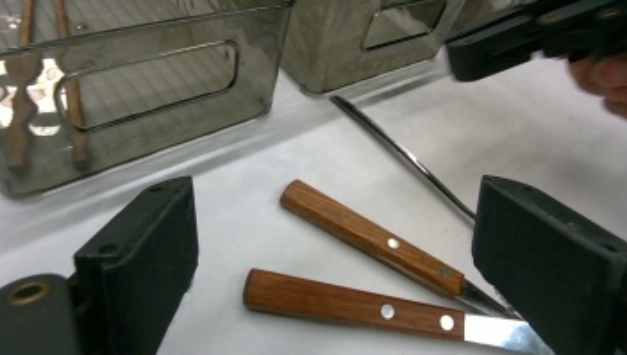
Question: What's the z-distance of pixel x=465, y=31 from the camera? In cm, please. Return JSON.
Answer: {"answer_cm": 20.6}

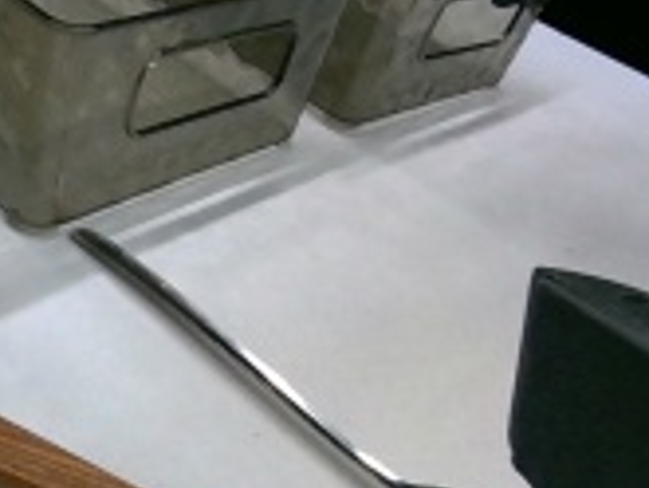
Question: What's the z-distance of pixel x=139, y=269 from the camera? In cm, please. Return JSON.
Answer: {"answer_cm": 27.2}

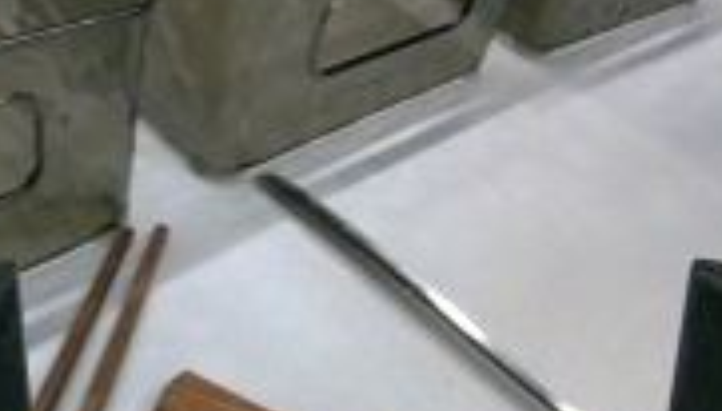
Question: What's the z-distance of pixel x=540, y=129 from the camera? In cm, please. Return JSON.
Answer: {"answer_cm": 35.4}

